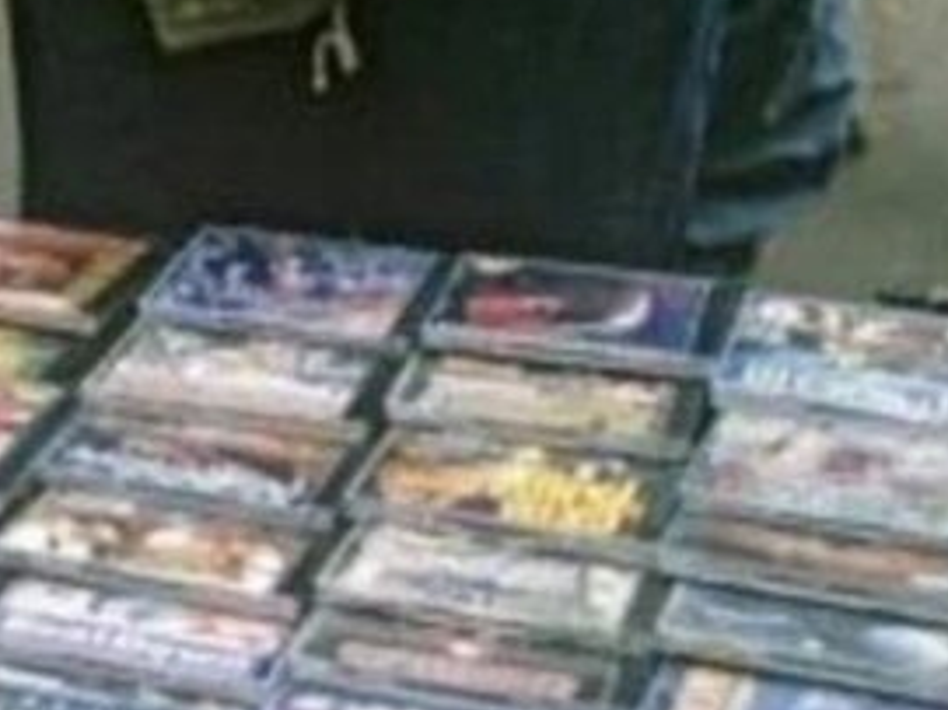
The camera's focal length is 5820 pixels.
Tell me the distance between the camera and the trousers seen at [418, 64]. I need it in meters. Leave out the unit.
Answer: 2.95
